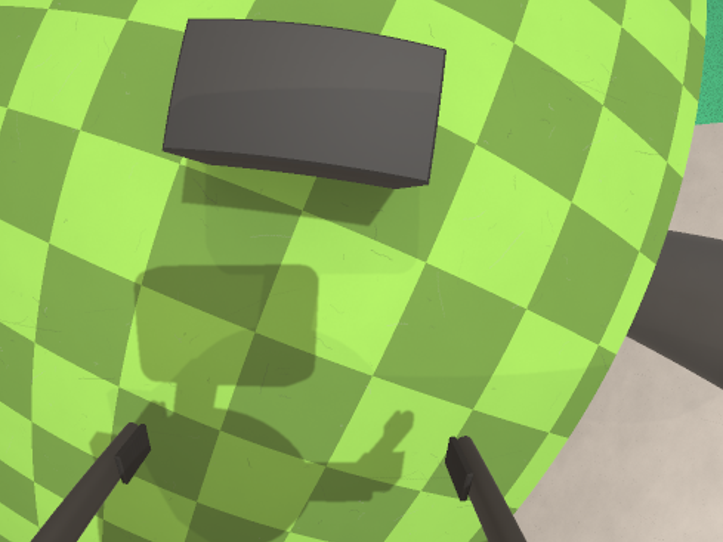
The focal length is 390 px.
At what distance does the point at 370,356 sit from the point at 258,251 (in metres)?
0.054

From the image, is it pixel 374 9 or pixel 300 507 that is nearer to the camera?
pixel 374 9

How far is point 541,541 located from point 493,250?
58.6cm

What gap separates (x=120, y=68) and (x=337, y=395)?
0.147m

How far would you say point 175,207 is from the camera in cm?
12.2

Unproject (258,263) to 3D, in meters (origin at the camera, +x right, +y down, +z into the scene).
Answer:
(-0.035, -0.003, 0.128)

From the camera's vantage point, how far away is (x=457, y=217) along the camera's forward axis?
133 millimetres

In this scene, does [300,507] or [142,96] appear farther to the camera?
[300,507]

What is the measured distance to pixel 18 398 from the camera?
0.413 ft

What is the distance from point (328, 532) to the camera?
153 millimetres

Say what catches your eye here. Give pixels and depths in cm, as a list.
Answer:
- box (306, 101): 8.1 cm

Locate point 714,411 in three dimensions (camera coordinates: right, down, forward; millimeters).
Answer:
(425, 156, 309)

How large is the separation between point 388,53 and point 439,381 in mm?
114

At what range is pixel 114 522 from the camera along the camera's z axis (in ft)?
0.468

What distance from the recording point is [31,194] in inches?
4.44

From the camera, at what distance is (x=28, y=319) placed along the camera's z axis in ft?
0.397

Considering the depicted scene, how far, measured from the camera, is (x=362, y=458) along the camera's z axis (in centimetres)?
14.6
